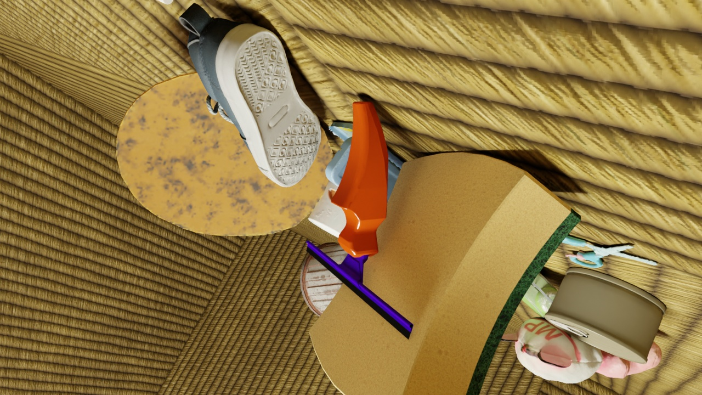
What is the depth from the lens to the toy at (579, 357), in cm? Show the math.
Edge pixels: (501, 336), (649, 369)
True size across the line of sight ~ 22.9 cm
Size in the image = sqrt((649 - 501)**2 + (369 - 336)**2) = 152 px
Focal length ~ 500 px
Depth = focal length * true size / size in the image = 500 * 22.9 / 152 = 75.3 cm
